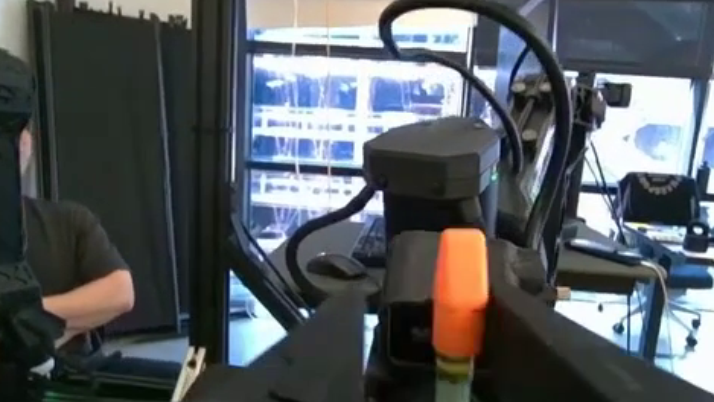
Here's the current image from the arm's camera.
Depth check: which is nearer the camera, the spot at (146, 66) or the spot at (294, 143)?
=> The spot at (146, 66)
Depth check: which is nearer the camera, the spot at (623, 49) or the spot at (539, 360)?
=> The spot at (539, 360)
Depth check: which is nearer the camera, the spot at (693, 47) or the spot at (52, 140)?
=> The spot at (52, 140)
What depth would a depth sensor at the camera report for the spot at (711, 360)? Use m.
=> 2.76 m
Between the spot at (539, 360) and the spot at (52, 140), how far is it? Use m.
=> 2.98 m
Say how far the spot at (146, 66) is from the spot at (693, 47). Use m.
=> 3.49 m
